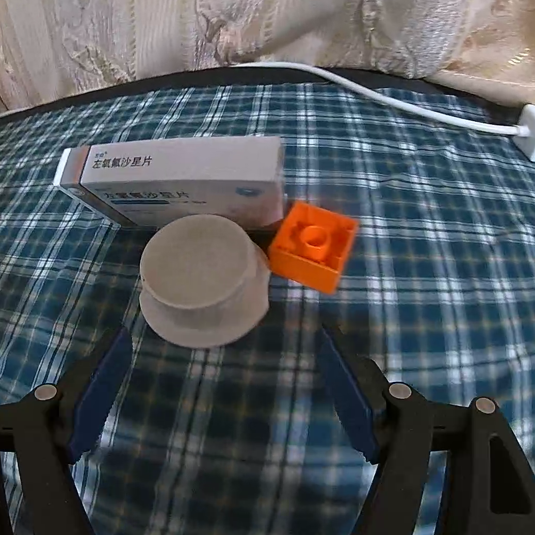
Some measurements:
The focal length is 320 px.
Should the operator aim the camera further left or right to frame the white medicine box at column 181, row 179 in the middle? left
To keep a tool well away from the small white cup at column 204, row 288, on which side of the orange brick at column 313, row 252 should it wait, left or right in the image? right
Which way would a fan aimed from the orange brick at column 313, row 252 at the small white cup at column 204, row 288 push the air, right or left as seen by the camera? left
Going by the picture, should the white medicine box at column 181, row 179 be shifted left or right to make it less off-centre? right
